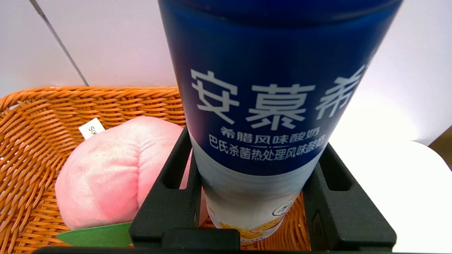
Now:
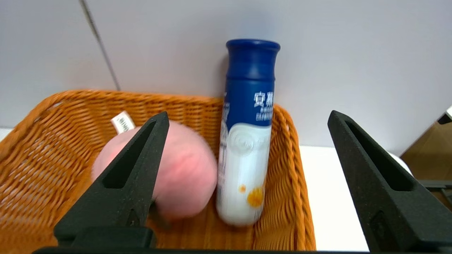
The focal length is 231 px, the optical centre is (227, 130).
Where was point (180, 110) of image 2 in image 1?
[161, 106]
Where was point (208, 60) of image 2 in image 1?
hidden
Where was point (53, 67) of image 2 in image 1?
[0, 61]
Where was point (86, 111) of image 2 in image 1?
[50, 113]
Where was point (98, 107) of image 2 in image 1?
[63, 107]
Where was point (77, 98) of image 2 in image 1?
[37, 98]
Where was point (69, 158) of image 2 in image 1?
[33, 170]
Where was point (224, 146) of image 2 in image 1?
hidden
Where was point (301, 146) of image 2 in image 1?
hidden
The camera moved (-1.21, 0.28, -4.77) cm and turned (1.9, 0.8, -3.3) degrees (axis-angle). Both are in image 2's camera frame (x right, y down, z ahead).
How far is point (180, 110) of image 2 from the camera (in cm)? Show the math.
Match in image 1: (161, 106)
Lens distortion: small
Without the rotation = (161, 106) rotated by (-1.9, -0.8, 3.3) degrees = (159, 110)
Shift in x = 159 - 180 = -21 px
Pixels from centre = 159 - 227 = -68 px
Depth = (focal length * move right - pixels from centre * move ahead) / shift = (231 * (-1.21) - (-68) * (-4.77)) / (-21) = (-279.51 - 324.36) / (-21) = -603.87 / (-21) = 28.8 cm
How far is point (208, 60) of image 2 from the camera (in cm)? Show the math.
Match in image 1: hidden, so can't triangulate
Depth ~ 25.0 cm
